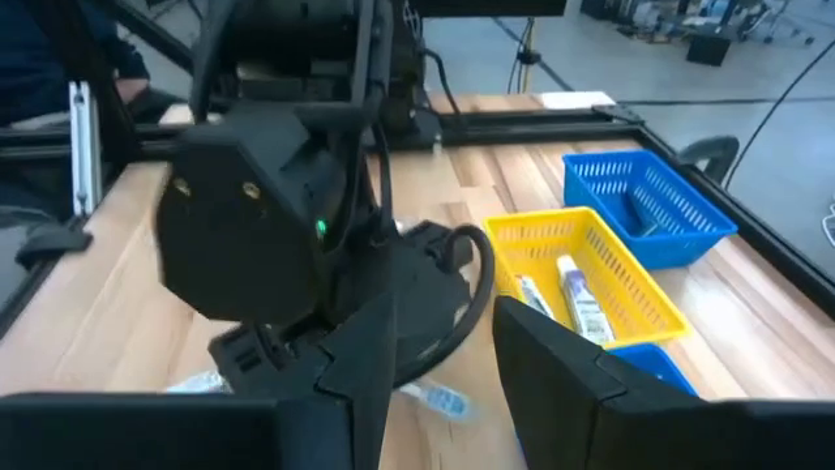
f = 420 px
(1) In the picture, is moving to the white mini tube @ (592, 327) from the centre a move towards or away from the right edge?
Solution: towards
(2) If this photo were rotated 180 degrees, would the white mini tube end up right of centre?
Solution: no
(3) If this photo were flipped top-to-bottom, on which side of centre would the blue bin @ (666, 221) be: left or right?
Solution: right
